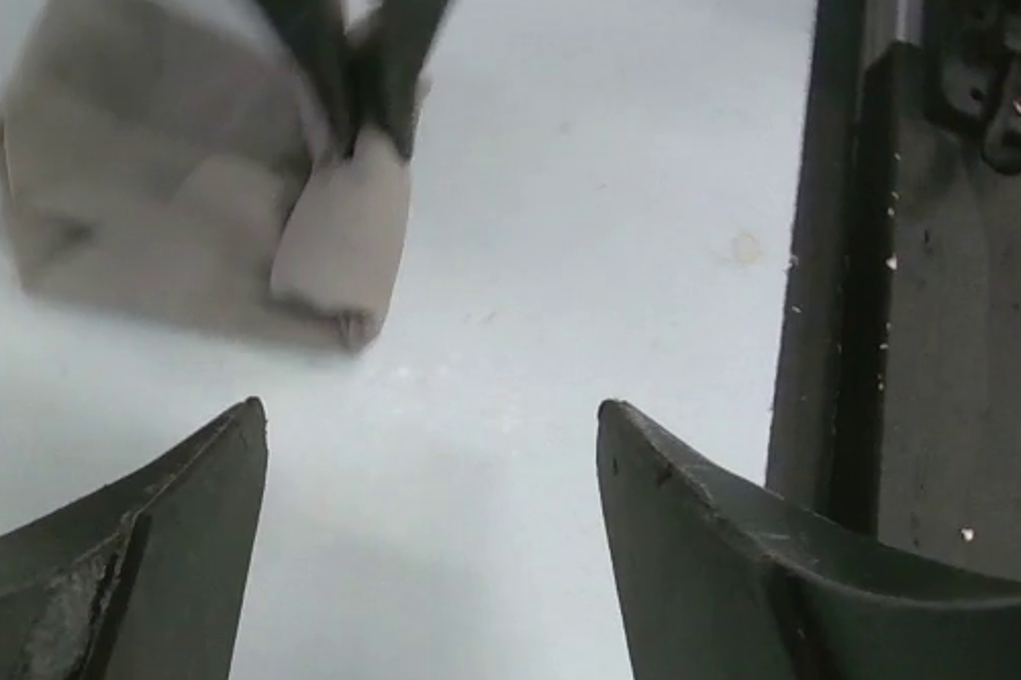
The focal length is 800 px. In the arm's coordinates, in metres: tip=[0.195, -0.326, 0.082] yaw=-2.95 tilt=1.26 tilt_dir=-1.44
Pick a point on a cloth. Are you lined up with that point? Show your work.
Cloth: pixel (156, 148)
Where the gripper would land if lowered straight down: (384, 490)
Gap right in the image ≈ -0.071 m
Gap up in the image ≈ 0.099 m
Image right, in the arm's axes = (cos(yaw), sin(yaw)) = (cos(-2.95), sin(-2.95)) = (-0.982, -0.190)
Image up, in the arm's axes = (-sin(yaw), cos(yaw)) = (0.190, -0.982)
Move = gap right × image right + gap up × image up = -0.071 × (-0.982, -0.190) + 0.099 × (0.190, -0.982) = (0.089, -0.084) m
Goal = tip + move = (0.195, -0.326) + (0.089, -0.084) = (0.284, -0.410) m
Length of the move = √(0.089² + (-0.084)²) = 0.122 m
Lined up (within 0.02 m)? 0.122 ≥ 0.02, so no
